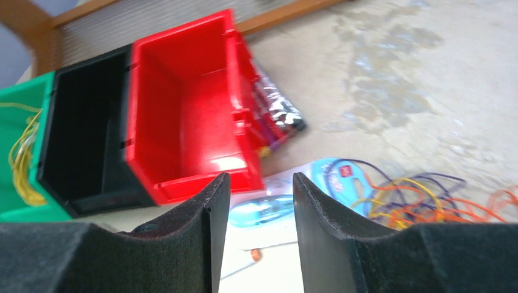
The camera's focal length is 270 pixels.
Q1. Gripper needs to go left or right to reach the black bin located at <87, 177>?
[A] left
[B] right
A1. A

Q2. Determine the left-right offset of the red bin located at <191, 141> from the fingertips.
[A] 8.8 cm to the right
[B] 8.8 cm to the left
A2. B

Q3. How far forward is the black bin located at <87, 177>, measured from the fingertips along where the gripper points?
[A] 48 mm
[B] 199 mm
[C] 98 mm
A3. C

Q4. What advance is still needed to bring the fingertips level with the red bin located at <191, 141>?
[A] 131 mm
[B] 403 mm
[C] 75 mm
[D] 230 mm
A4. A

